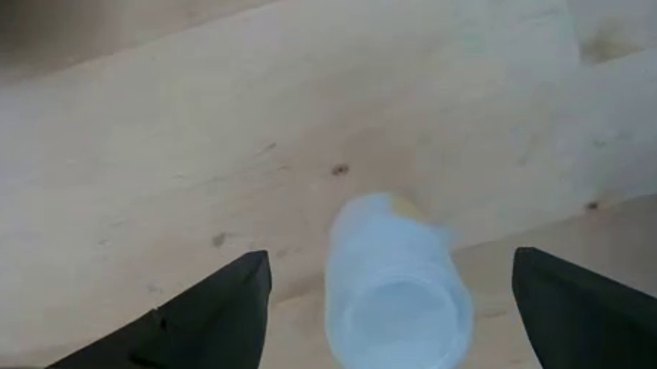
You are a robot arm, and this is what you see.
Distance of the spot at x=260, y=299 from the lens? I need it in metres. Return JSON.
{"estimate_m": 0.097}
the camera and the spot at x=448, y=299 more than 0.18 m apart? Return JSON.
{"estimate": false}
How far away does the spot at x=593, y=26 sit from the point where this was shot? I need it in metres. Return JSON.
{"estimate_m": 0.144}
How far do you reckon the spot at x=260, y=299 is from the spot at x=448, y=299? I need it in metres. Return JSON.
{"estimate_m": 0.038}
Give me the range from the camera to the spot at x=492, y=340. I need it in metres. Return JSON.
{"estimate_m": 0.165}
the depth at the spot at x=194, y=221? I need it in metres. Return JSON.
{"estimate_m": 0.161}
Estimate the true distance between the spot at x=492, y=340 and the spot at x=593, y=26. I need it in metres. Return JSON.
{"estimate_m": 0.111}
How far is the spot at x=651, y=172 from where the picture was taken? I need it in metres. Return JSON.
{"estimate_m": 0.152}
